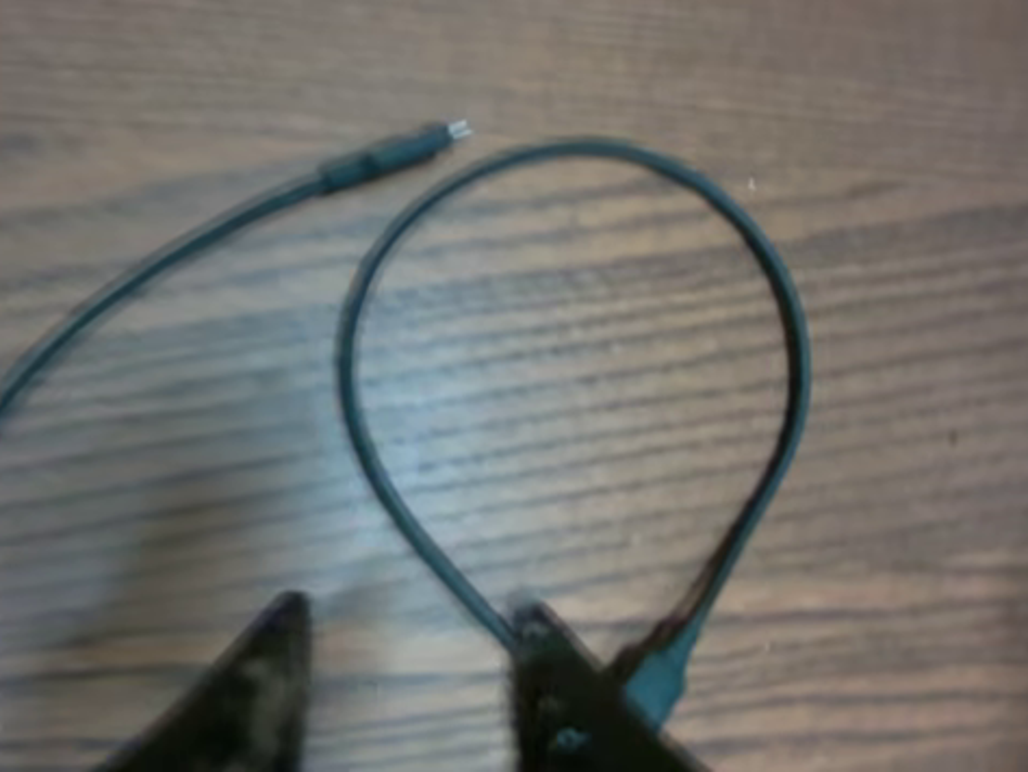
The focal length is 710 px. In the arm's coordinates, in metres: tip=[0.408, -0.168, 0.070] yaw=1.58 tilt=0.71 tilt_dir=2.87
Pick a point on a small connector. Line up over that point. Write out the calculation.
Small connector: at (402, 152)
Spot straight below the gripper: (345, 593)
Error right in the image ≈ 0.011 m
Error up in the image ≈ 0.112 m
Image right, in the arm's axes = (cos(yaw), sin(yaw)) = (cos(1.58), sin(1.58)) = (-0.009, 1.000)
Image up, in the arm's axes = (-sin(yaw), cos(yaw)) = (-1.000, -0.009)
Move = error right · image right + error up · image up = 0.011 · (-0.009, 1.000) + 0.112 · (-1.000, -0.009) = (-0.112, 0.010) m
New position = tip + move = (0.408, -0.168) + (-0.112, 0.010) = (0.296, -0.158) m
Length of the move = √((-0.112)² + 0.010²) = 0.112 m
Lined up before moving (within 0.02 m)? 0.112 ≥ 0.02, so no
